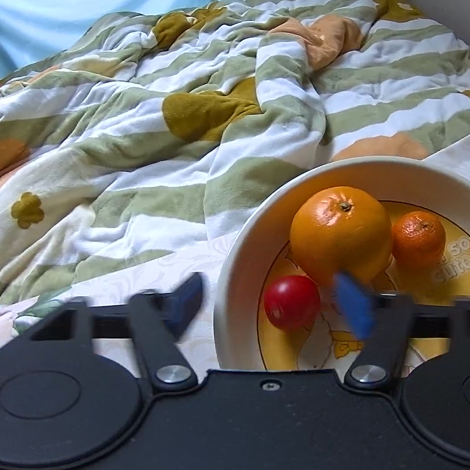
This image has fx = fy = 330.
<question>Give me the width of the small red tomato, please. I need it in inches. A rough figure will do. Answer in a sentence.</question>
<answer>The width across the small red tomato works out to 1 inch.</answer>
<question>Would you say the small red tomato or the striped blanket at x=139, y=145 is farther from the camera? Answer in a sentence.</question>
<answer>Ranking the small red tomato and the striped blanket by depth, the farther comes out as the striped blanket.</answer>
